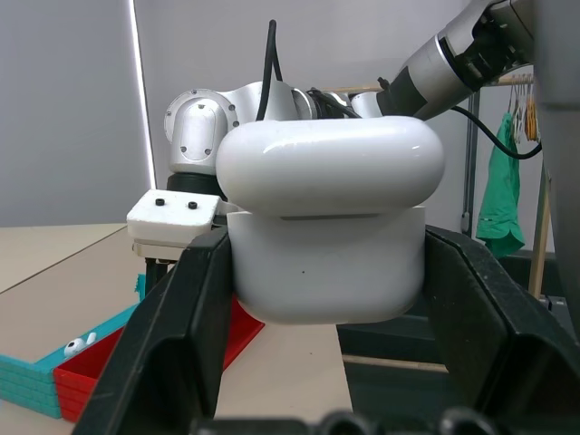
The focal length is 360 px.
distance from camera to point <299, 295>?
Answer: Somewhere near 8.7 cm.
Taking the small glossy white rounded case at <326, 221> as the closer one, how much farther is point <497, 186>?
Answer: About 81.5 cm.
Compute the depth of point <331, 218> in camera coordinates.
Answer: Point <331, 218> sits about 8.5 cm away.
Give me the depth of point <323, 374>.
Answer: I'd estimate 23.9 cm.
